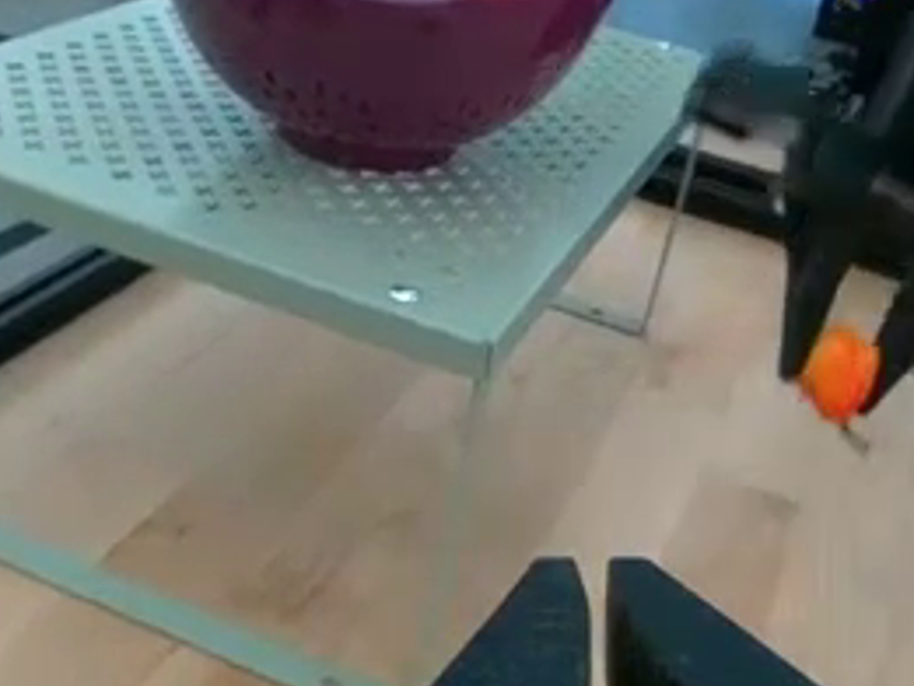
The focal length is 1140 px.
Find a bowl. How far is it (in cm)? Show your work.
Pixel: (383, 68)
Endpoints: (175, 10), (580, 50)
Apparent size = sqrt((580 - 175)^2 + (50 - 10)^2) = 407 px
True size: about 12.1 cm
Depth = focal length * true size / apparent size = 1140 * 12.1 / 407 = 33.9 cm
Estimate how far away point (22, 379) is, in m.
0.499
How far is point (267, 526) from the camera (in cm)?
44.9
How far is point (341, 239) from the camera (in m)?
0.331
